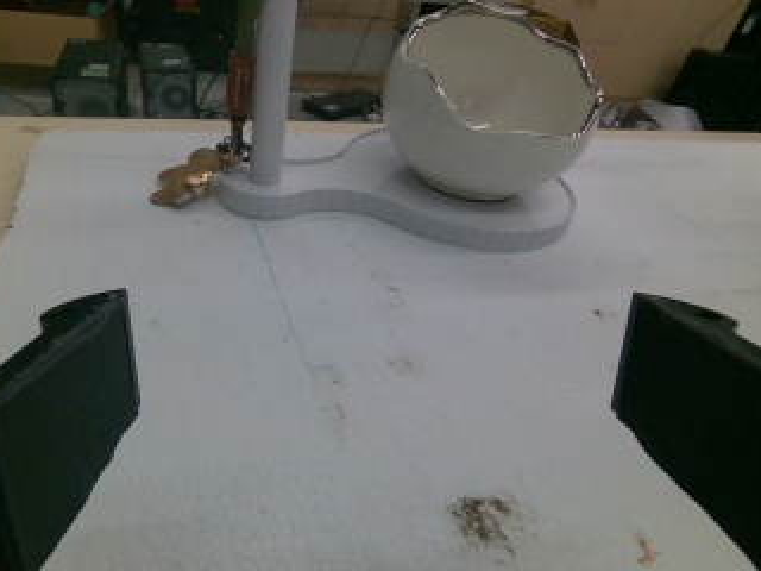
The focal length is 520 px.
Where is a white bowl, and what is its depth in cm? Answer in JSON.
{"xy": [493, 96], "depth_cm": 37.6}
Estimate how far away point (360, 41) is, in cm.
183.4
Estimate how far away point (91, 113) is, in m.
1.375
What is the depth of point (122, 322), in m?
0.085
